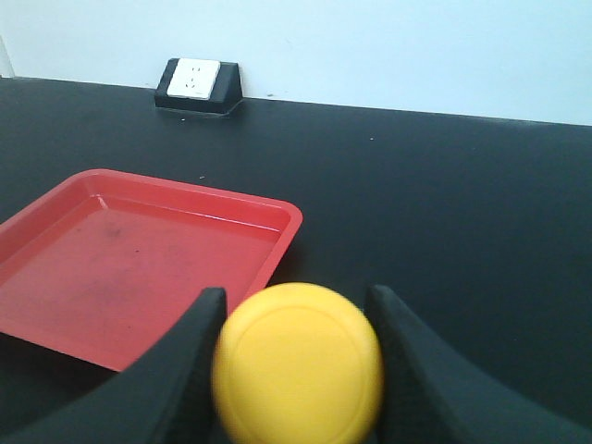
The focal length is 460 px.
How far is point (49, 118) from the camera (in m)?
0.866
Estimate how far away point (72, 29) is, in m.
0.959
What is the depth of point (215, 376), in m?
0.095
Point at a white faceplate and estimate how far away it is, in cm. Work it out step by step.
Position in the image: (194, 82)
Edge pixels: (172, 76), (215, 81)
Apparent span = √((215 - 172)² + (81 - 76)²) = 43 px
True span ≈ 8.7 cm
Depth = focal length × true span / apparent span = 460 × 8.7 / 43 = 93.1 cm
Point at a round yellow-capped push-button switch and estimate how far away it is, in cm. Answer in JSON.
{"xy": [298, 363], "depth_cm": 8.6}
